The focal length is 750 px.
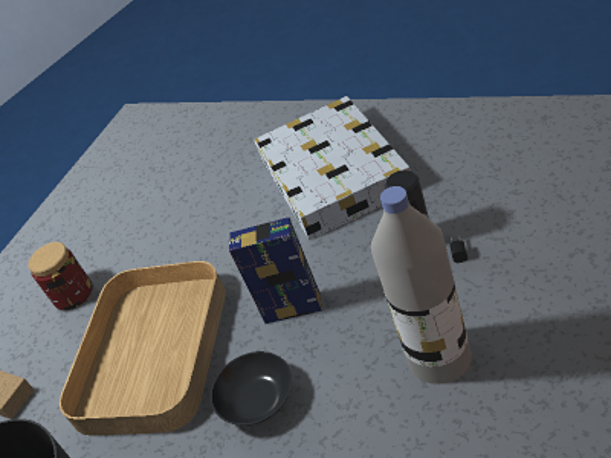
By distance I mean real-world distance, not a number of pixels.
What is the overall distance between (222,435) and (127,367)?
23.4 centimetres

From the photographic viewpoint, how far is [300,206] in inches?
51.60

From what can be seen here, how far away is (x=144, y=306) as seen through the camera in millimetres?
1319

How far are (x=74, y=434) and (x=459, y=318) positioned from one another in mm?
615

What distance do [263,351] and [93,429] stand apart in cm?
28.5

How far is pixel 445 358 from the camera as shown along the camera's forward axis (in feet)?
3.316

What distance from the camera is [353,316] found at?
1175 mm

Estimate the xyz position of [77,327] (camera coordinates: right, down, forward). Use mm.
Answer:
(-409, 177, 1333)

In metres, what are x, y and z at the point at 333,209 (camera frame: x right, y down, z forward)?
(0.048, -0.033, 1.304)

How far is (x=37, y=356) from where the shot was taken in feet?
4.289

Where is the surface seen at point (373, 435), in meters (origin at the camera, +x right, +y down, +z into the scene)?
(0.089, 0.274, 1.018)

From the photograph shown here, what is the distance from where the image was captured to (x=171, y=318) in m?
1.278

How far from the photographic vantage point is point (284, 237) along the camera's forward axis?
109.0cm

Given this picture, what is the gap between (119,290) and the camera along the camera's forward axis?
1.349 m

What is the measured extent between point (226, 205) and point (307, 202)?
218 millimetres

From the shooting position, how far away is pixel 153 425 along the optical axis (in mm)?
1103
